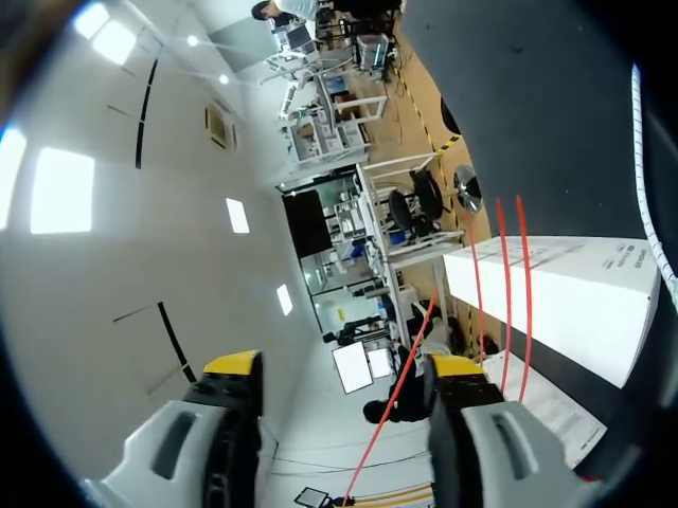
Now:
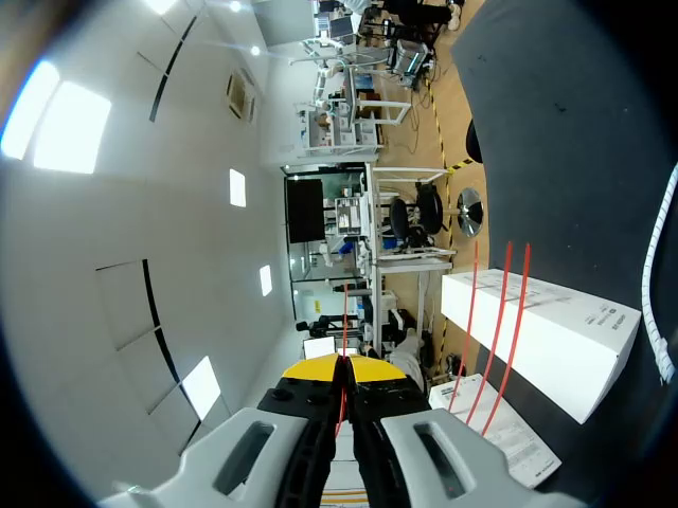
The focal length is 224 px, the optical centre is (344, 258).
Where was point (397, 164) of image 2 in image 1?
[388, 158]
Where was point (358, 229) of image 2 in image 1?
[363, 230]
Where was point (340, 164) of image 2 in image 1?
[333, 171]
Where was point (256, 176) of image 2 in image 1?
[254, 200]
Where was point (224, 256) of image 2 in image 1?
[238, 284]
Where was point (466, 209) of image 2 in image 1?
[464, 186]
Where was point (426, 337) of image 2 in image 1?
[452, 323]
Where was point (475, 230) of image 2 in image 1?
[477, 205]
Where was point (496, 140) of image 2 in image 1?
[466, 104]
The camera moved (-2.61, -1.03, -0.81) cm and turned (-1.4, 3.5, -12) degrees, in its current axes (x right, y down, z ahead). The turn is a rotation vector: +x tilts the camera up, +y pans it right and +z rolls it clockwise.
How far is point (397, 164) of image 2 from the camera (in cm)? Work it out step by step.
In image 1: (388, 158)
Lens distortion: too large to triangulate
Depth ≈ 317.6 cm
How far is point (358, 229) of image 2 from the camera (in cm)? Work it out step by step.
In image 1: (363, 230)
Lens distortion: small
Without the rotation = (363, 230) rotated by (1.4, -3.5, 12) degrees = (355, 228)
Parallax in x = 355 − 358 = -3 px, too small to triangulate
Depth ≈ 202.7 cm
